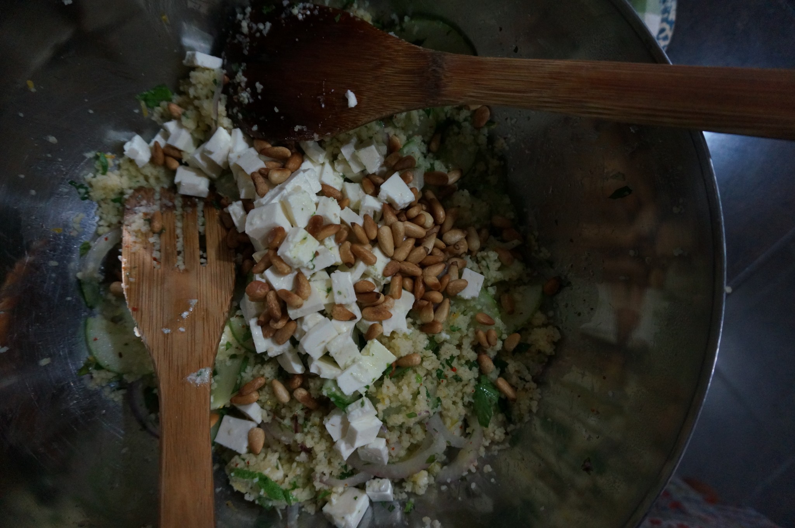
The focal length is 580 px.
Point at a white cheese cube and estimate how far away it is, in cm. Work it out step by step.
Position in the image: (266, 222)
Edge pixels: (245, 232), (284, 212)
Size in the image = √((284 − 245)² + (232 − 212)²) = 44 px
True size ≈ 2.1 cm
Distance from the camera = focal length × true size ÷ size in the image = 580 × 2.1 ÷ 44 = 27.7 cm
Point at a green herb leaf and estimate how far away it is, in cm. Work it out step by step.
Position in the image: (485, 400)
Edge pixels: (484, 426), (485, 376)
Size in the image = √((485 − 484)² + (426 − 376)²) = 50 px
True size ≈ 2.6 cm
Distance from the camera = focal length × true size ÷ size in the image = 580 × 2.6 ÷ 50 = 30.2 cm
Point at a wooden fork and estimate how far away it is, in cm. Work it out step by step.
Position in the image: (179, 344)
Edge pixels: (172, 194), (191, 527)
Size in the image = √((191 − 172)² + (527 − 194)²) = 334 px
True size ≈ 16.5 cm
Distance from the camera = focal length × true size ÷ size in the image = 580 × 16.5 ÷ 334 = 28.7 cm
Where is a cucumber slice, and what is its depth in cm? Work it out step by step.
Position in the image: (226, 369)
Edge pixels: (219, 408), (234, 317)
Size in the image = √((234 − 219)² + (408 − 317)²) = 92 px
True size ≈ 4.8 cm
Distance from the camera = focal length × true size ÷ size in the image = 580 × 4.8 ÷ 92 = 30.3 cm
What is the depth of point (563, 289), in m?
0.310
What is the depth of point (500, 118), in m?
0.317
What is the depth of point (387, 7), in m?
0.311
